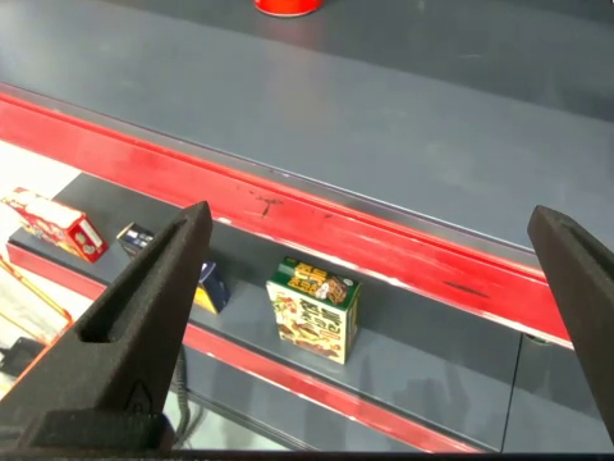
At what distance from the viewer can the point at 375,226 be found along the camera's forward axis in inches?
10.63

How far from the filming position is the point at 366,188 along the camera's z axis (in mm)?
282

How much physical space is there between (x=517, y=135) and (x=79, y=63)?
14.60 inches

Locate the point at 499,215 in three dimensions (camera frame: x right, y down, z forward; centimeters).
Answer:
(12.4, -0.9, 25.9)

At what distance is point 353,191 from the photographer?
0.280 meters

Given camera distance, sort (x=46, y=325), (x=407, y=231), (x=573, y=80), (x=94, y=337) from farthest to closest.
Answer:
(x=46, y=325)
(x=573, y=80)
(x=407, y=231)
(x=94, y=337)

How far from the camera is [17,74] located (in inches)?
14.83

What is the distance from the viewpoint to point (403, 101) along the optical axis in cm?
33.4

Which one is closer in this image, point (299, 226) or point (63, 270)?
point (299, 226)

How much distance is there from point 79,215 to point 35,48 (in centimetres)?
35.0

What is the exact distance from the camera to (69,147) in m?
0.353

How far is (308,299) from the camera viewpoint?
1.750 ft

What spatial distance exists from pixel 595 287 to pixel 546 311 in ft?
0.615

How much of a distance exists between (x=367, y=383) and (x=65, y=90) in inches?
19.03

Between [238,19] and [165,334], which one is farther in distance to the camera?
[238,19]

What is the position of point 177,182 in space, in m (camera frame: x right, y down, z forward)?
(-0.094, -0.036, 0.324)

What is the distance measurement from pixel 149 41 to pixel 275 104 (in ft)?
0.504

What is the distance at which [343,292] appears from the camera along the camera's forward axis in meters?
0.535

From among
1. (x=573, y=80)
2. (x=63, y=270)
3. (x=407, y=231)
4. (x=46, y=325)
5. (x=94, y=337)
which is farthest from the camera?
(x=46, y=325)

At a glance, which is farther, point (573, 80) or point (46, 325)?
point (46, 325)

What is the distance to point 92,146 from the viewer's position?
1.126ft

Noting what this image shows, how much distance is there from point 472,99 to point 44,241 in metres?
0.762

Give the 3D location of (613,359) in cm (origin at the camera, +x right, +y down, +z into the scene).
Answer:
(6.2, 2.6, 8.0)
